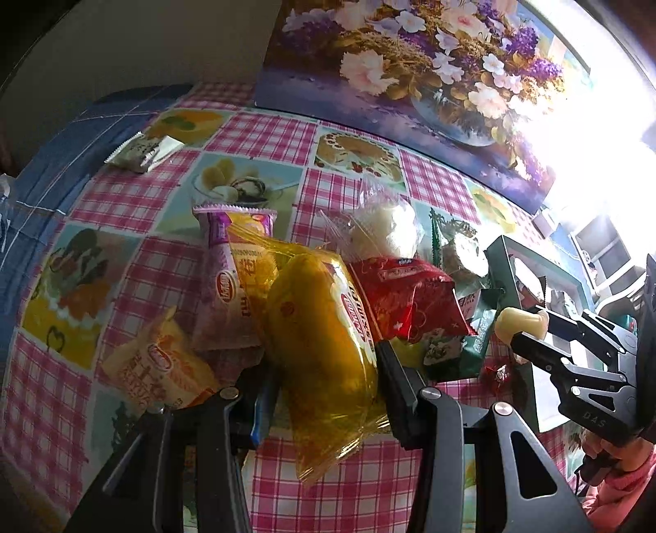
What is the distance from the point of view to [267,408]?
0.08 meters

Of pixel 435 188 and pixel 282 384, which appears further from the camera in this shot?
pixel 435 188

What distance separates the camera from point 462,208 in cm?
30.0

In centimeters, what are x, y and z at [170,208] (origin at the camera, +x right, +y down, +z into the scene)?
(-14.0, -6.6, 18.6)

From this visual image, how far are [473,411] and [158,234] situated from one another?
0.23 m

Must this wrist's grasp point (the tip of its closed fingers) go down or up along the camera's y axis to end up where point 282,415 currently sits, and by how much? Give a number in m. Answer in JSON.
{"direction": "down", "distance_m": 0.046}

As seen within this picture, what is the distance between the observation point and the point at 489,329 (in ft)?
0.52

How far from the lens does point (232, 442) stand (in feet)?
0.19

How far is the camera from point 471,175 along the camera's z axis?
366 millimetres

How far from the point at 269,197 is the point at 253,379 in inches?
6.95

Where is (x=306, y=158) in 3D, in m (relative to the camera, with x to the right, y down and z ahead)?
(-0.023, -0.139, 0.260)

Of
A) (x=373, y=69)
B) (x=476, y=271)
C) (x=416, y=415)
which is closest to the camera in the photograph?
(x=416, y=415)

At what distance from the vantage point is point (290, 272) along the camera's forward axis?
9.8 centimetres

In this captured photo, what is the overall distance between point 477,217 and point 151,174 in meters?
0.41

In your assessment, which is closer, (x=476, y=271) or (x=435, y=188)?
(x=476, y=271)

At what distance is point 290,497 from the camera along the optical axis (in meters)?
0.11

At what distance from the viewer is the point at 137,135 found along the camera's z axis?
205mm

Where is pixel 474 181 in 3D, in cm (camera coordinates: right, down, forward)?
(26.0, -17.8, 36.5)

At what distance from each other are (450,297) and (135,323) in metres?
0.21

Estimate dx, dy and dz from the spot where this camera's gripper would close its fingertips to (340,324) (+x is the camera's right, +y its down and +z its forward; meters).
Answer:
(0.005, -0.020, -0.041)

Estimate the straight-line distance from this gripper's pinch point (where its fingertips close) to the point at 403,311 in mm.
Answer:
47

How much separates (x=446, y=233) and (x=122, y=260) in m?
0.32

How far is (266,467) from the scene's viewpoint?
11.8cm

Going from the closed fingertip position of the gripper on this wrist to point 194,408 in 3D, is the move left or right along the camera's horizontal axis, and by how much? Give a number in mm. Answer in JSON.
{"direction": "left", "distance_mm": 46}

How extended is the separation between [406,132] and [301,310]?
36.5 cm

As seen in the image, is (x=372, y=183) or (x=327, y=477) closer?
(x=327, y=477)

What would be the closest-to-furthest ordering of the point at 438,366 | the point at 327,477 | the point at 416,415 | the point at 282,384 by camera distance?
the point at 416,415 → the point at 282,384 → the point at 327,477 → the point at 438,366
